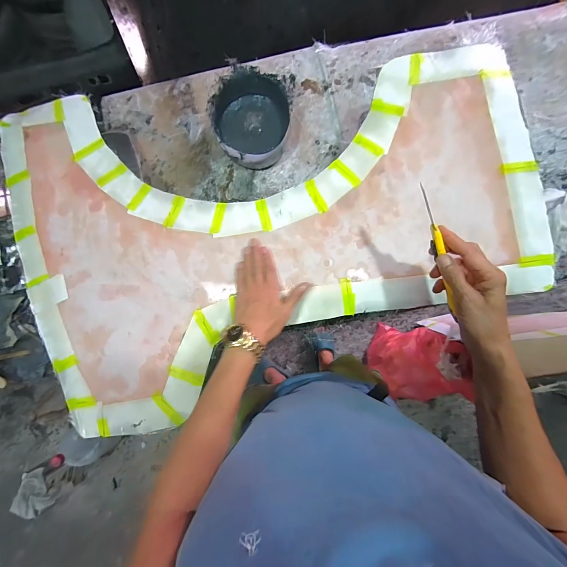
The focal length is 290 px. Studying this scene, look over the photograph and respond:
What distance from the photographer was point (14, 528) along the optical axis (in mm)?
1264

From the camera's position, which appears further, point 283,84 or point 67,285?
point 283,84

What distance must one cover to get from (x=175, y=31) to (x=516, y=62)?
110.4 centimetres

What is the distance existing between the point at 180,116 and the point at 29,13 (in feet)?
4.10

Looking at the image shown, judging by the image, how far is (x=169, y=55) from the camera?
3.668 ft

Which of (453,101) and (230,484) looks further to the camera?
(453,101)

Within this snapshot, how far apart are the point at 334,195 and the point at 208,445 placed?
423 mm

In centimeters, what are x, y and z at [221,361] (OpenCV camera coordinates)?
(-8.9, 11.0, 40.8)

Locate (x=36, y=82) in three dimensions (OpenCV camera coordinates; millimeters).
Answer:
(-985, -799, 1127)

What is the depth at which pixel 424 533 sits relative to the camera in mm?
211

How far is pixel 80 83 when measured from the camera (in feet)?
3.90

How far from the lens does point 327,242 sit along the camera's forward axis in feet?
1.64

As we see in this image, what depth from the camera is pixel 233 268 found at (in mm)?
499

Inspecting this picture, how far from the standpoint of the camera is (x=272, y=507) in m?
0.27

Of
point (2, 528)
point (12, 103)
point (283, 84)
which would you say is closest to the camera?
point (283, 84)

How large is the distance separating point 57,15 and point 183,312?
172.9 cm

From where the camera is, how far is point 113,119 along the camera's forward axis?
71.8cm

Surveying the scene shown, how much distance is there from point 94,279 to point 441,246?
55.1 cm

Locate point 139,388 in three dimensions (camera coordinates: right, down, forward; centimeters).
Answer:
(-24.6, 17.8, 48.7)

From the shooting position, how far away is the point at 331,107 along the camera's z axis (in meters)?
0.70

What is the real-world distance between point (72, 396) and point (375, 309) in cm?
54.4

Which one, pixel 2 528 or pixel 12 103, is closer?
pixel 12 103

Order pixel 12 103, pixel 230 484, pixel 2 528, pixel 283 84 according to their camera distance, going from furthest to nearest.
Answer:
pixel 2 528
pixel 12 103
pixel 283 84
pixel 230 484
